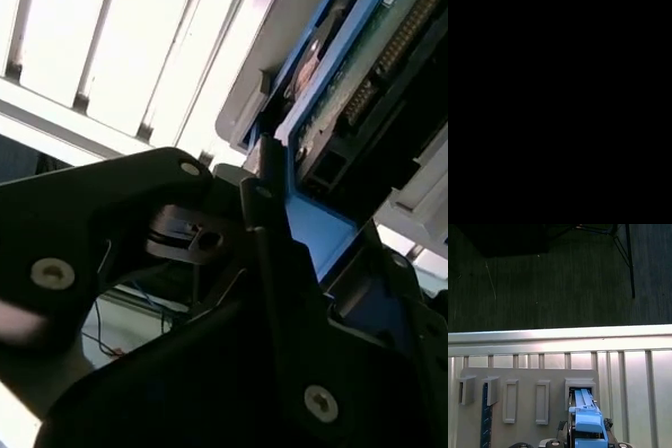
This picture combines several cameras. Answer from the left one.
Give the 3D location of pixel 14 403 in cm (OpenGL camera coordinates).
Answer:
(-2.9, -2.5, -6.4)

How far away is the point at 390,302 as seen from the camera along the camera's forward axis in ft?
0.32

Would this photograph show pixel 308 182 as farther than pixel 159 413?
Yes

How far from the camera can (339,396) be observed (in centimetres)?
6.5

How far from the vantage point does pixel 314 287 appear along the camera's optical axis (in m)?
0.08

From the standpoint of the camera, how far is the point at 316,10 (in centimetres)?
21.4

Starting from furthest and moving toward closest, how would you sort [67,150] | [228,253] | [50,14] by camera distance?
1. [67,150]
2. [50,14]
3. [228,253]

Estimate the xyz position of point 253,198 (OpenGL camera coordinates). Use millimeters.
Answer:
(7, 6, -107)

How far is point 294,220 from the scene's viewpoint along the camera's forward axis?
12.0 centimetres

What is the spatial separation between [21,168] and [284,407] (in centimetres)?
123.3

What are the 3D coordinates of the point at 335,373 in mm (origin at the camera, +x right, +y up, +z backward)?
(17, -23, -68)

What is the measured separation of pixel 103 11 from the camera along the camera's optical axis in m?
0.24

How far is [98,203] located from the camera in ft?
0.29

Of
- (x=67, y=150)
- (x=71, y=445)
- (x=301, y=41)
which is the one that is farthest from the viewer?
(x=67, y=150)

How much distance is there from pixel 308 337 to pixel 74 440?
0.04m

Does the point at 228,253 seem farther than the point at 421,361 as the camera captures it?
Yes

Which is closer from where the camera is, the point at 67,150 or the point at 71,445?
the point at 71,445

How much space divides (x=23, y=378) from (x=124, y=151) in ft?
0.74

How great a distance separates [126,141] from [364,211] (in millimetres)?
192

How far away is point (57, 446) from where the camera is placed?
54mm

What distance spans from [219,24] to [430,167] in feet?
0.47

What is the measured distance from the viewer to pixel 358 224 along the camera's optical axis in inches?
4.72
